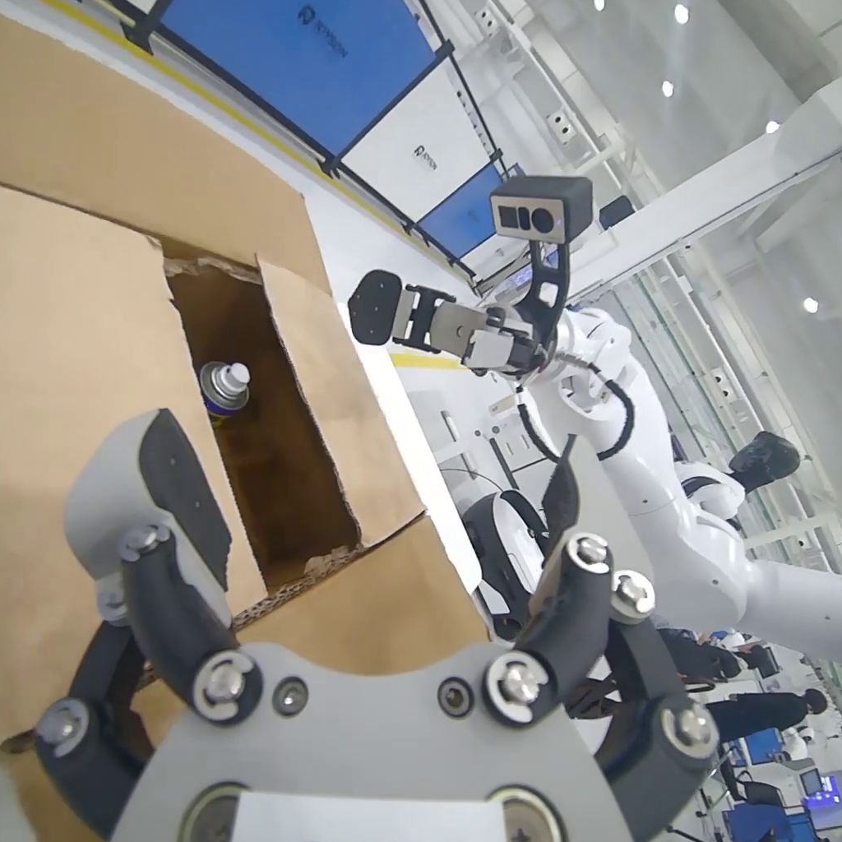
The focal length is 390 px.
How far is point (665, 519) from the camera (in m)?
0.361
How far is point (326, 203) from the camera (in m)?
2.556
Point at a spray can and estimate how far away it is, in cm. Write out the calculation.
Position in the image: (224, 387)
Endpoints: (224, 363), (224, 419)
Size in the image = 419 - 363 = 56 px
Physical size ≈ 4.4 cm
Depth = focal length × physical size / size in the image = 390 × 4.4 / 56 = 30.6 cm
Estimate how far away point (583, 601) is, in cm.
7.3
